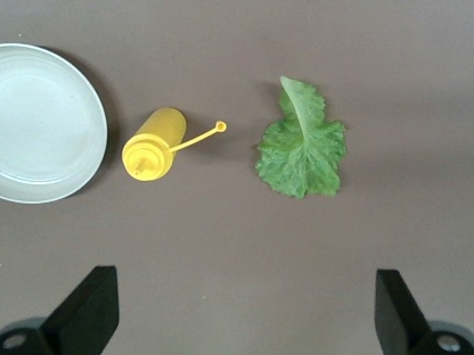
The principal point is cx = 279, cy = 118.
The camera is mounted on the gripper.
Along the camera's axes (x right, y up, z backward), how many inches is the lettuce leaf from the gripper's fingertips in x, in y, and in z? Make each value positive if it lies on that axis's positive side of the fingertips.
1.5, 1.0, -15.2
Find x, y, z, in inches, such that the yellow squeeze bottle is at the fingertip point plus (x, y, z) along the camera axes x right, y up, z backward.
-4.4, 1.1, -9.7
